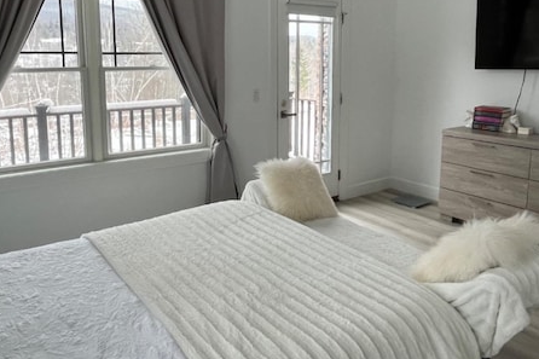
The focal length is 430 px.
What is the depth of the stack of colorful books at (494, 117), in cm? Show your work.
Edges: (472, 111), (511, 114)
Actual size ≈ 34.6 cm
Size in the image = √((511 − 472)² + (114 − 111)²) = 39 px
Depth = focal length × actual size ÷ size in the image = 430 × 34.6 ÷ 39 = 381.5 cm
